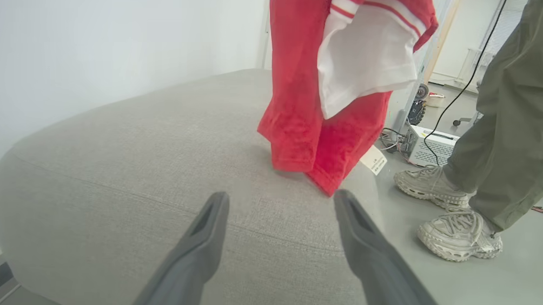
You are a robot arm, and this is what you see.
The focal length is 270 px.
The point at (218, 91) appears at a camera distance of 61.3 cm.
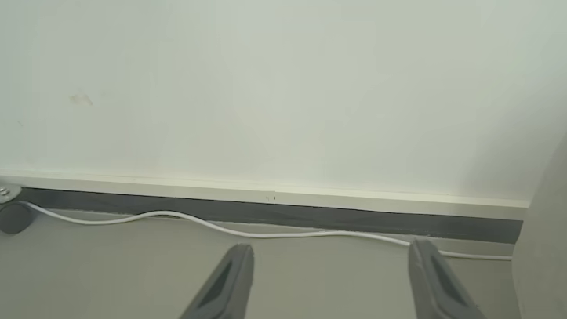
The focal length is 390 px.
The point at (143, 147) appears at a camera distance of 60.6 cm.
